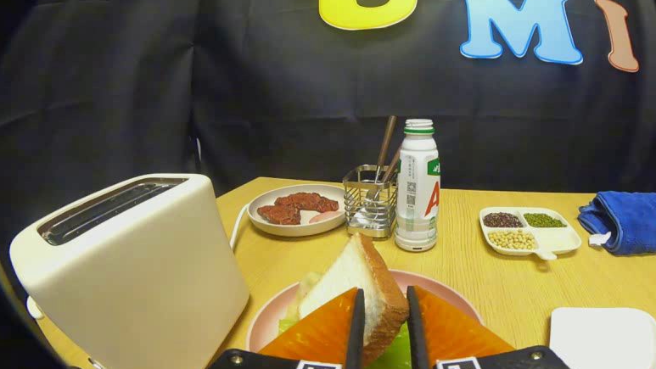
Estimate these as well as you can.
The pink plate @ (x=267, y=327) appears at a camera distance of 0.225 m.
The camera is separated from the surface at (x=295, y=41) by 0.699 m.
Seen from the camera, the surface at (x=526, y=243) lies at a depth of 0.321 m.
From the viewpoint of this photo, the surface at (x=463, y=237) is 0.399 m away.
Straight-line distance, the pink plate @ (x=267, y=327) to the surface at (x=526, y=243): 0.362 m.
